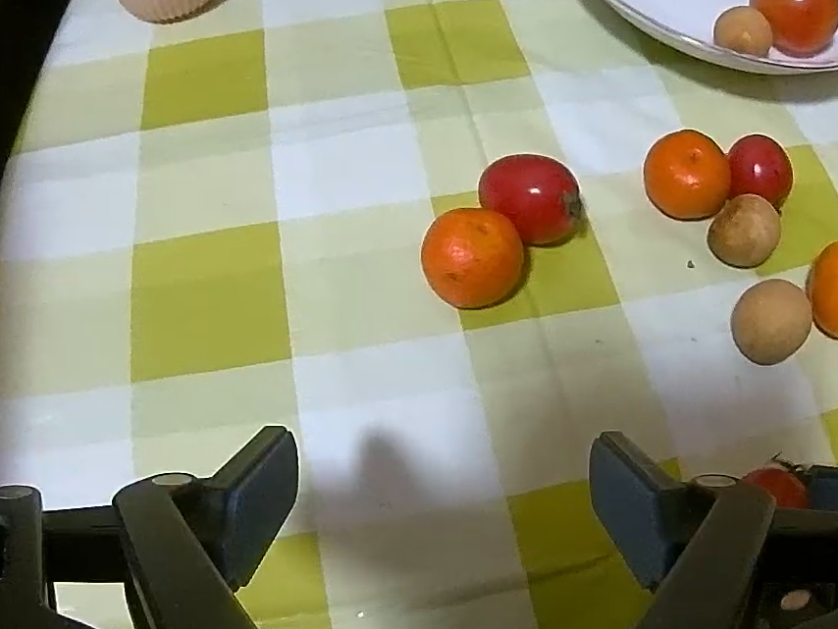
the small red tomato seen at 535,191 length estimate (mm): 35
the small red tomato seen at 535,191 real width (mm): 25
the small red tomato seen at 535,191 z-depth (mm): 235
